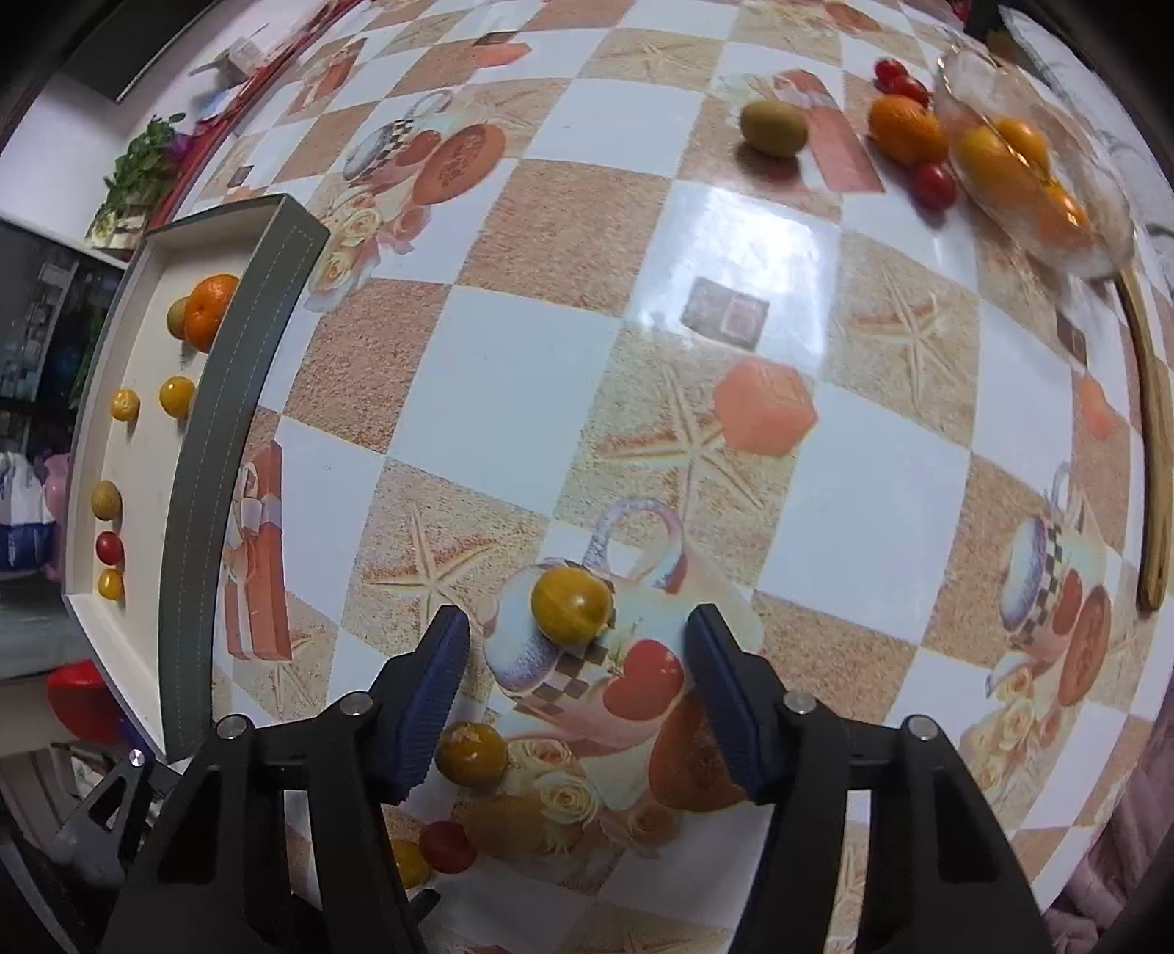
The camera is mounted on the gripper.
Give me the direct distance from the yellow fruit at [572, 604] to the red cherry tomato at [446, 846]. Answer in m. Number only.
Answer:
0.106
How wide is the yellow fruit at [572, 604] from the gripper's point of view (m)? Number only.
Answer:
0.022
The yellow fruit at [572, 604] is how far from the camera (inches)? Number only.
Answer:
4.6
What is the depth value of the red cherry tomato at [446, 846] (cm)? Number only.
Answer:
12.1
